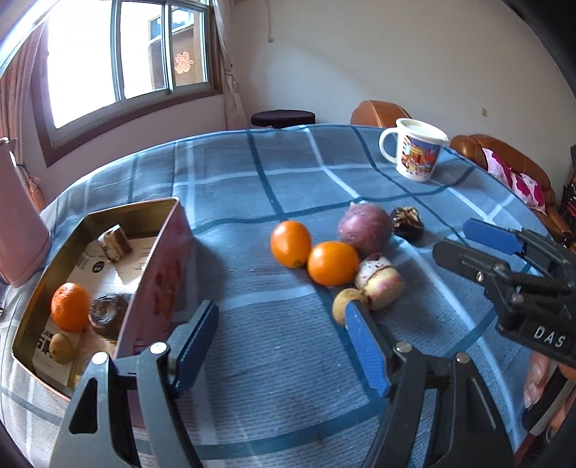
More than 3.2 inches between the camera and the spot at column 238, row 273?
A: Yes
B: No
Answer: A
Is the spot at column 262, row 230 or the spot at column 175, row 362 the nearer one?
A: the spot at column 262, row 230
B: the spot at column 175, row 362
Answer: B
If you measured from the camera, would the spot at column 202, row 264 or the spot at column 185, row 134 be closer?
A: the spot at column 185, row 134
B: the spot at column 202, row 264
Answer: B
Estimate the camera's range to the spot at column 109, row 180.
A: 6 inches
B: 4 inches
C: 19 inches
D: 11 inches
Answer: D
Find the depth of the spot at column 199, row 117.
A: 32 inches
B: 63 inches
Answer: B
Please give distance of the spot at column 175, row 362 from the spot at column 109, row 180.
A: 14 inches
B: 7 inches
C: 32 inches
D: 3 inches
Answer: A
